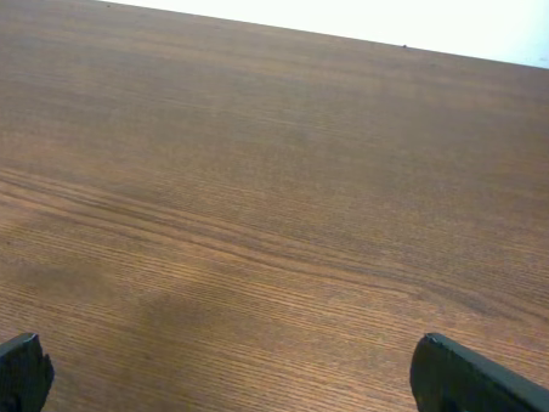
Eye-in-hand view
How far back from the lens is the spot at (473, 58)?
Approx. 57.4 centimeters

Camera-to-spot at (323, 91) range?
Approx. 45.9 centimeters

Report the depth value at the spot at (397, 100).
Approx. 46.8 centimeters

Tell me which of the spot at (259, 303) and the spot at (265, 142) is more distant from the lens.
The spot at (265, 142)

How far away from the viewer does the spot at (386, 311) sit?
Approx. 26.6 centimeters

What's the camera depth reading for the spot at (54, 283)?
Approx. 24.1 centimeters

